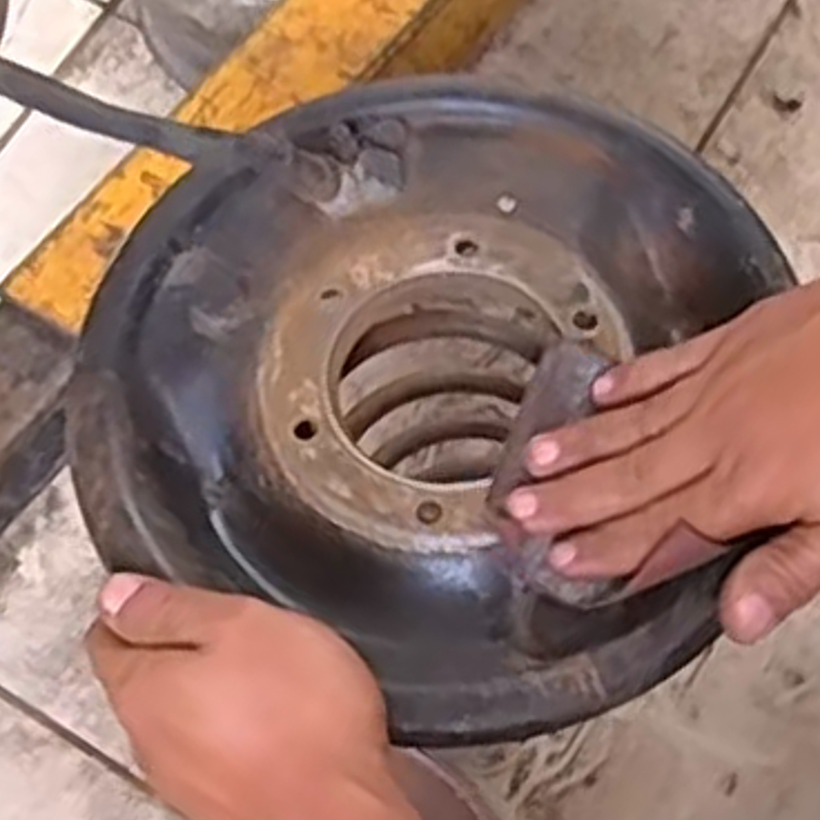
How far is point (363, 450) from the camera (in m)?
0.48
